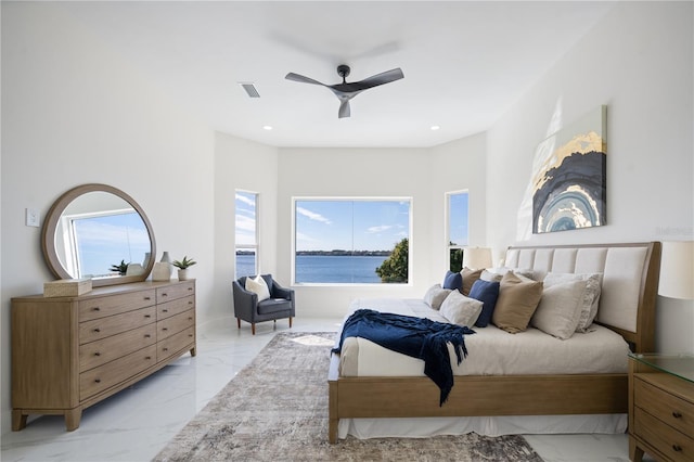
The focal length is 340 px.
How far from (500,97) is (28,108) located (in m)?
4.42

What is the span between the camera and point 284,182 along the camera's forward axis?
606cm

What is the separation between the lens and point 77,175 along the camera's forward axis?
9.33ft

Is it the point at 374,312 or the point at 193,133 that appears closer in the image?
the point at 374,312

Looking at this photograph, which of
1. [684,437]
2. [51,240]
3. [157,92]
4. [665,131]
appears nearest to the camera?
[684,437]

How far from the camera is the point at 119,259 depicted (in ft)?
10.8

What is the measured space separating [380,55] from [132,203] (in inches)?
111

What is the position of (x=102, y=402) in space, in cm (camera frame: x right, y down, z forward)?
(-198, 139, 276)

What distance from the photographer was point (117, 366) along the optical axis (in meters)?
2.66

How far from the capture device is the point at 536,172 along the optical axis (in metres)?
3.60

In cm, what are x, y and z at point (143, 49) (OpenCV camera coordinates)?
(-184, -165, 310)

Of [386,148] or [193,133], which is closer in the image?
[193,133]

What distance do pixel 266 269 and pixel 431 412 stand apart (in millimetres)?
4149

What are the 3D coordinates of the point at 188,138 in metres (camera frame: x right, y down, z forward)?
(-2.13, -1.24, 4.57)

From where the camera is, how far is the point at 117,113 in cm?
330

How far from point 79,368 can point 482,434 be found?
108 inches

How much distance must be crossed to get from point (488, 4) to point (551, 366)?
257cm

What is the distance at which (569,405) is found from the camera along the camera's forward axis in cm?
223

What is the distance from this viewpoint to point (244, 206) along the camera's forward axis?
5801 millimetres

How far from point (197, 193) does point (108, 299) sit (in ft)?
8.18

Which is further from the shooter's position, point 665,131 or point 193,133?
point 193,133

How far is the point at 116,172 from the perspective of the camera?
10.8ft

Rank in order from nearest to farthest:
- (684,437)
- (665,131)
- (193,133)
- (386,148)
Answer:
(684,437)
(665,131)
(193,133)
(386,148)
